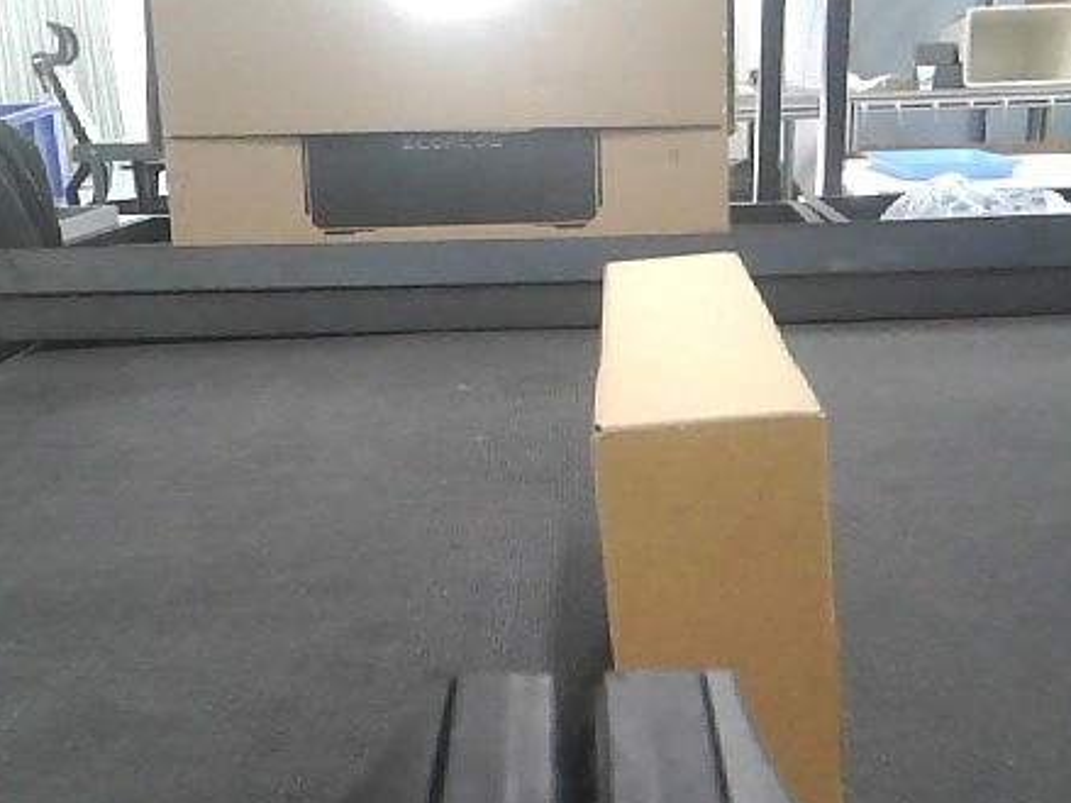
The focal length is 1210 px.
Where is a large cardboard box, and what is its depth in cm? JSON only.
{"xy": [442, 101], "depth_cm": 100.1}
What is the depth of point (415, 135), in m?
1.011
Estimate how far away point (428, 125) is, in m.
1.006
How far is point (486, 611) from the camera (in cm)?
52.8
